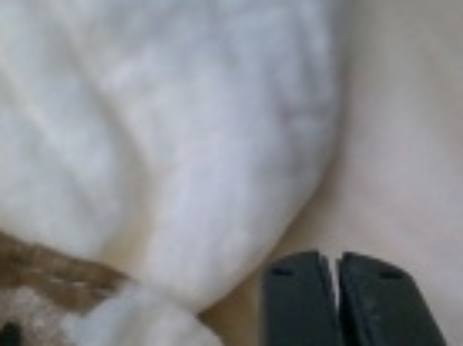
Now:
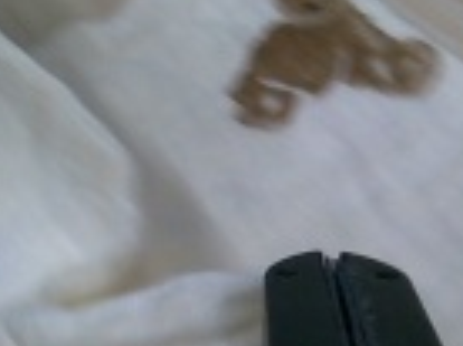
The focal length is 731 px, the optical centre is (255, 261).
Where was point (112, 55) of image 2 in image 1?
out of view
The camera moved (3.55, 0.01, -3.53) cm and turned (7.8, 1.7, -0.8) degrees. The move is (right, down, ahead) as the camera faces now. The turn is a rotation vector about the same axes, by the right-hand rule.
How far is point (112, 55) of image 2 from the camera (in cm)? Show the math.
Same point in image 1: out of view, so can't triangulate
Estimated depth: about 24.2 cm
